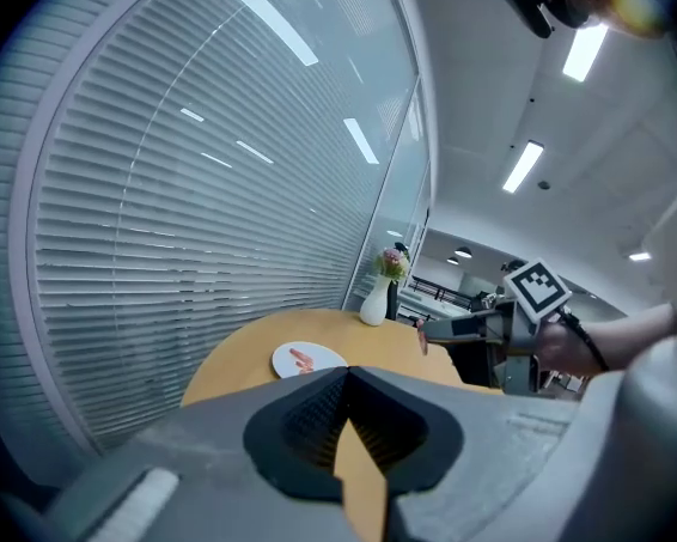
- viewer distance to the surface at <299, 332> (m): 0.47
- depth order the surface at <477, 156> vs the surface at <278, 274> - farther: surface at <477, 156>
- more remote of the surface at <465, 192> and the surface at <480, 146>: surface at <465, 192>
